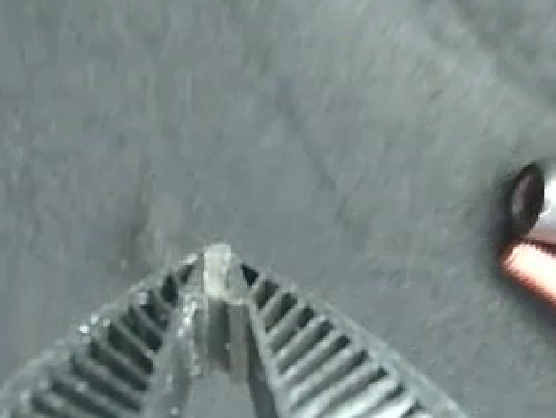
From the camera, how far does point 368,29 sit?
0.183 meters

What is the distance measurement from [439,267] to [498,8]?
0.064 metres

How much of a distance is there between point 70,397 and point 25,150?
8.8cm

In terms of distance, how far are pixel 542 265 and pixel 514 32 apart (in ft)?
0.184

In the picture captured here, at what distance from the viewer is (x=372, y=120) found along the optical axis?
0.184 metres

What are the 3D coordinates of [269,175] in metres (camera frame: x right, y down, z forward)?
(-0.002, -0.008, 0.180)

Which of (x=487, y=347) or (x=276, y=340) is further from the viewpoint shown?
(x=487, y=347)

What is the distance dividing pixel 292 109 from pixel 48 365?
0.097 metres

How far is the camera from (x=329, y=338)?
105mm

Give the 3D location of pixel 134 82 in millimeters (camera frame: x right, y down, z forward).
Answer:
(-31, -27, 174)

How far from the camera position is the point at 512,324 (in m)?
0.192

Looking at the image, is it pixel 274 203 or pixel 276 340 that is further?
pixel 274 203

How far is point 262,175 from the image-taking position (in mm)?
180

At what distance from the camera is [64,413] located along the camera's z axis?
0.301 ft

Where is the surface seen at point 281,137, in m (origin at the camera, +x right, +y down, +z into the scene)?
(0.001, -0.016, 0.180)

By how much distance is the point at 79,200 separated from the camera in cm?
17.2

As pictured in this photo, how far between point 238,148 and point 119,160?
0.026m

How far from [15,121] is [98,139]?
17 millimetres

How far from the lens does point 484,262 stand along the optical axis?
0.190m

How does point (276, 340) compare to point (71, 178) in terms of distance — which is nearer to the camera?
point (276, 340)

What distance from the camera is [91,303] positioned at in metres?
0.174
